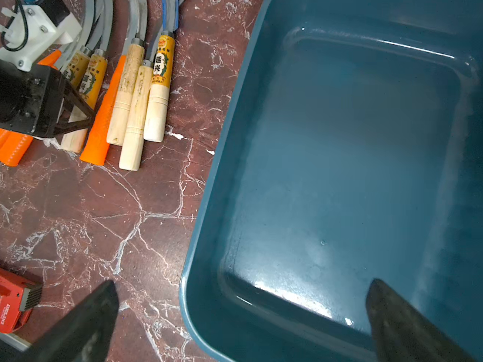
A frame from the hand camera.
To reach the shallow teal-blue plastic tray seen at <378, 165>, the hand has to go right.
The estimated depth of the shallow teal-blue plastic tray seen at <378, 165> from the camera is 27.4 centimetres.
